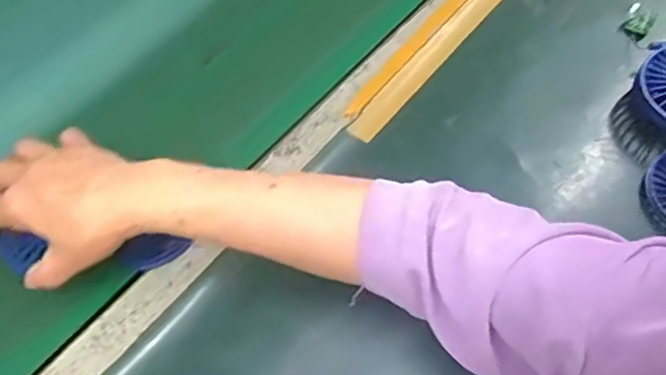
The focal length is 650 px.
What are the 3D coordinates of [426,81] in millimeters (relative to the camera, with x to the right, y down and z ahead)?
(88, -99, 611)

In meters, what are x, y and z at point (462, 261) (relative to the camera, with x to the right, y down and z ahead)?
(0.081, 0.046, 0.402)

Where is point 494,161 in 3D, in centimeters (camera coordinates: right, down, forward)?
(14.9, -2.4, 59.6)

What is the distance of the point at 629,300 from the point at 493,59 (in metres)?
0.375

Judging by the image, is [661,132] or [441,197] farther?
[661,132]

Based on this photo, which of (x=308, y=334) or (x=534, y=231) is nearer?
(x=534, y=231)

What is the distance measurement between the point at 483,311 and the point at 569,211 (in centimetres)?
21.6

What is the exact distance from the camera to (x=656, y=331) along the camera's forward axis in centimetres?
26.7

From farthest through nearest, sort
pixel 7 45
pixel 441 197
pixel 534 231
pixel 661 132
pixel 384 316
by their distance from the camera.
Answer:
pixel 7 45 > pixel 661 132 > pixel 384 316 > pixel 441 197 > pixel 534 231

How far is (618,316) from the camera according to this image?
0.988 feet

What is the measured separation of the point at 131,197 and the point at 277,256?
0.345 ft

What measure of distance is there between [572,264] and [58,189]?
1.054 feet

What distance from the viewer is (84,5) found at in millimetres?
697

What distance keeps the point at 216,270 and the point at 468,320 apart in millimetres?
220

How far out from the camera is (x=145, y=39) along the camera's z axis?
722mm

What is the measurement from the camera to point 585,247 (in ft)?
1.159

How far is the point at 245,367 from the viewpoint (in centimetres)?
50.3

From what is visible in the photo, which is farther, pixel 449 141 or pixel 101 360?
pixel 449 141

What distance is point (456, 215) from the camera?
0.427 m

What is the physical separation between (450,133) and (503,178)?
0.210ft

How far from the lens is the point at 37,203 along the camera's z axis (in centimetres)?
43.1

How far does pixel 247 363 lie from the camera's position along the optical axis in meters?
0.504

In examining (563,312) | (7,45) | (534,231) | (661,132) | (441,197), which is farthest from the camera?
(7,45)
